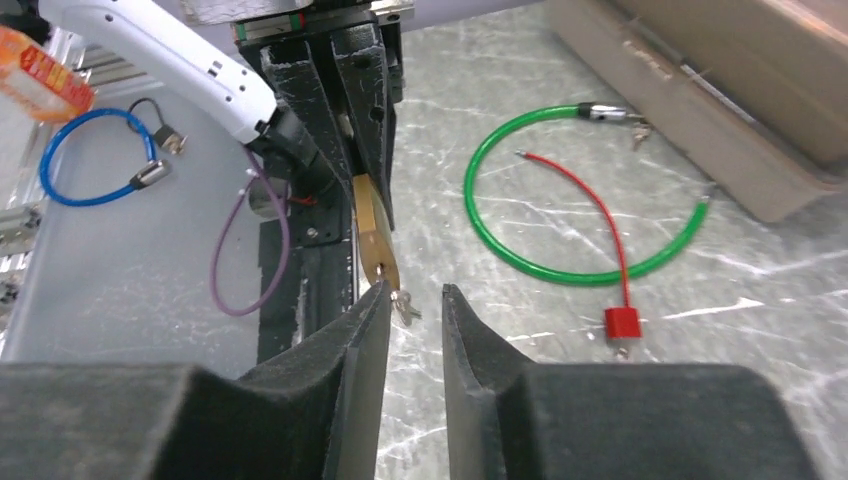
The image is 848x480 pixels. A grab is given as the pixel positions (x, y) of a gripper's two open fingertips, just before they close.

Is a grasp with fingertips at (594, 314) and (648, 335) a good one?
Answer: Yes

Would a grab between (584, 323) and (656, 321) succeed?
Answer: Yes

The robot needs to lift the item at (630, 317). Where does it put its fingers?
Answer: [[594, 326], [647, 325]]

